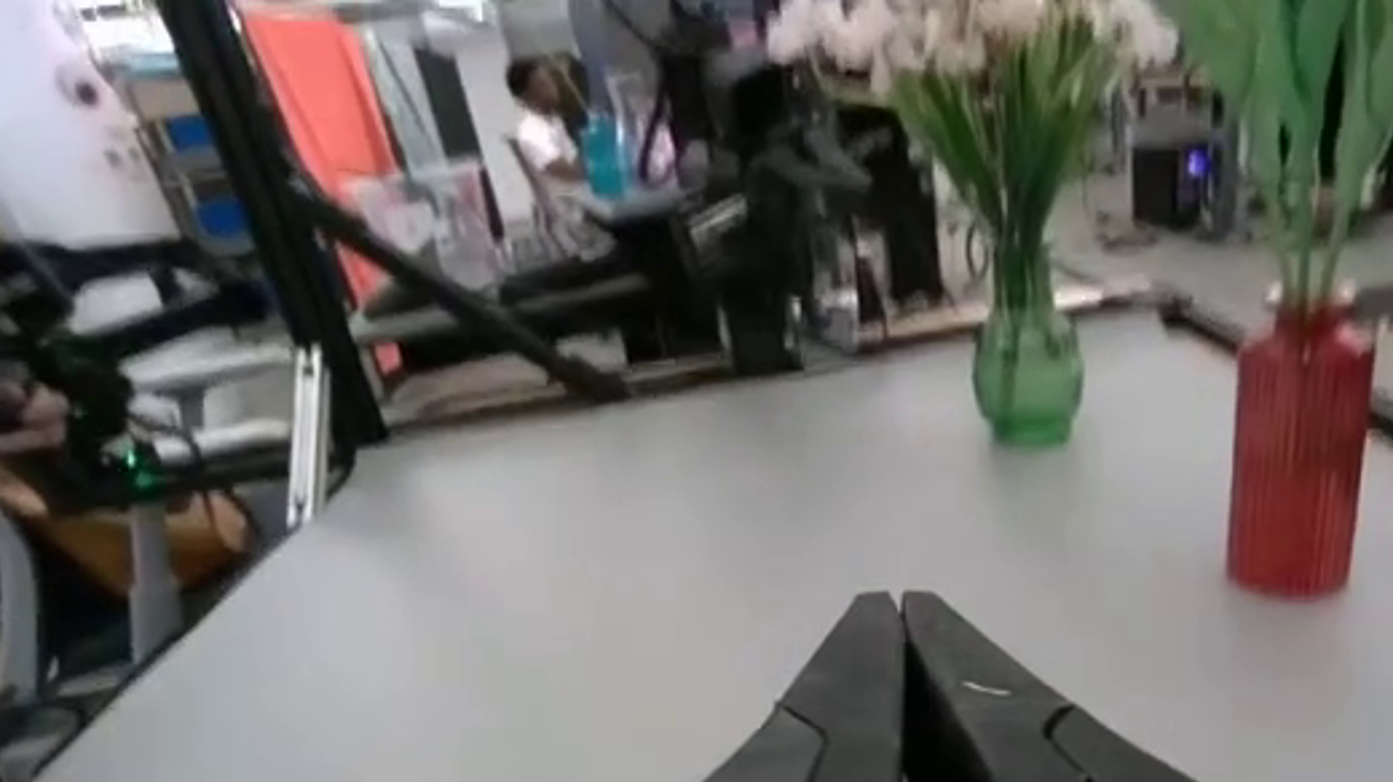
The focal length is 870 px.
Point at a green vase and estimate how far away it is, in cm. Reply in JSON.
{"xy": [1027, 376], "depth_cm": 55.9}
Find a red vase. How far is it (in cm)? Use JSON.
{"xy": [1305, 365], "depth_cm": 35.0}
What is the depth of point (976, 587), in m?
0.43
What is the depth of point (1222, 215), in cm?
495.0
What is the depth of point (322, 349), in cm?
73.8
